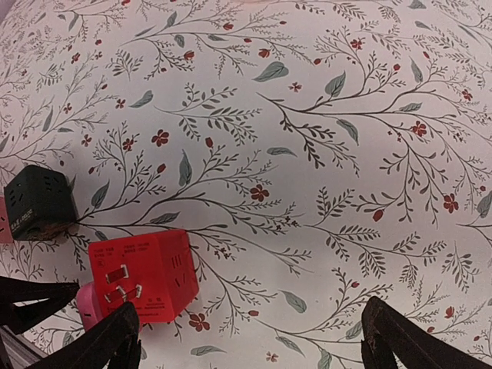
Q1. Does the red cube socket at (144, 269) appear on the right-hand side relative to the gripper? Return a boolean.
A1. false

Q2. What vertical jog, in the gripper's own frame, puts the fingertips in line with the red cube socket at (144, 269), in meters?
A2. 0.027 meters down

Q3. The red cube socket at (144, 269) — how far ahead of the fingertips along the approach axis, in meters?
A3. approximately 0.054 meters

